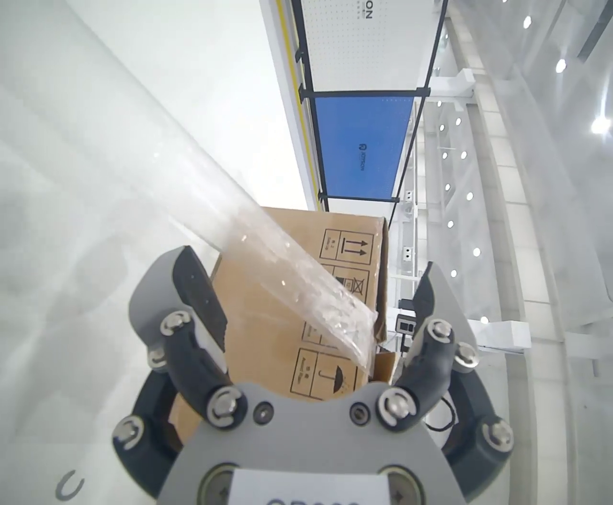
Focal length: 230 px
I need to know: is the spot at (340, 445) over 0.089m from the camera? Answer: nope
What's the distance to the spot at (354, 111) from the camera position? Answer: 2.26m
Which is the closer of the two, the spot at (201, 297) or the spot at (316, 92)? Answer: the spot at (201, 297)
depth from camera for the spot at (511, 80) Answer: 6.37m
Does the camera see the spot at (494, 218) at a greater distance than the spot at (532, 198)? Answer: yep
